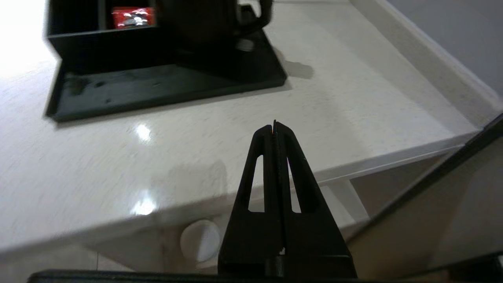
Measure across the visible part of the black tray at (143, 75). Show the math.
Actual size ≈ 34.3 cm
Edges: (51, 91), (275, 54)
Size in pixels = √((275 - 51)² + (91 - 54)²) = 227 px
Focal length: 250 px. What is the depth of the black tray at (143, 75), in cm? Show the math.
Distance = focal length × actual size / size in pixels = 250 × 34.3 / 227 = 37.8 cm
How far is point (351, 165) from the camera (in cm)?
33.5
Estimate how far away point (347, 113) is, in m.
0.380
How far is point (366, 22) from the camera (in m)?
0.543
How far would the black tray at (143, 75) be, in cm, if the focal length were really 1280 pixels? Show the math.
Distance = focal length × actual size / size in pixels = 1280 × 34.3 / 227 = 193.4 cm
